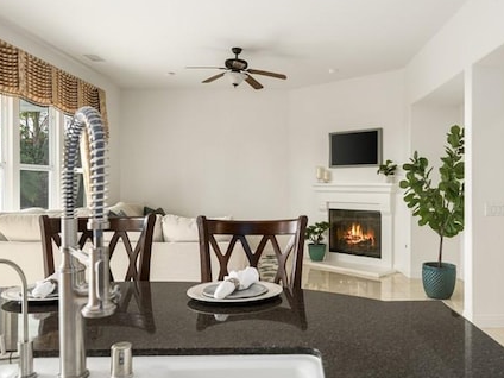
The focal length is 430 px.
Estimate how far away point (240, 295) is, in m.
1.23
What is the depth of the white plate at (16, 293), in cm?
118.1
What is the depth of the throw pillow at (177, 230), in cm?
356.4
